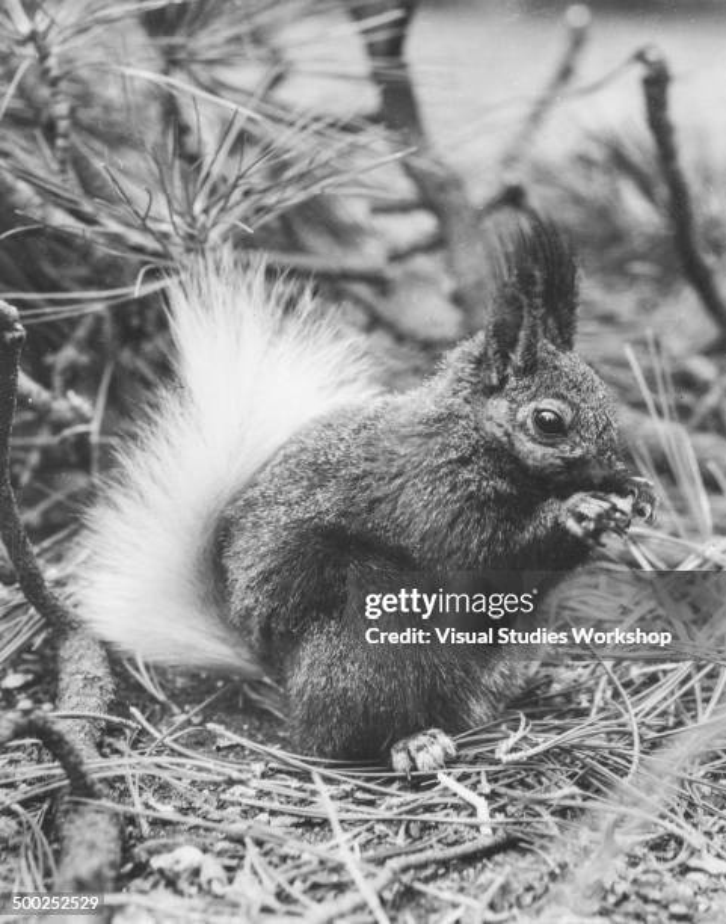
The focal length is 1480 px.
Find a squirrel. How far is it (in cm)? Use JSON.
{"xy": [350, 498], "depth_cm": 50.5}
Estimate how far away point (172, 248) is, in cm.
56.5
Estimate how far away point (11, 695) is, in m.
0.53
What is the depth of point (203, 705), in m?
0.53
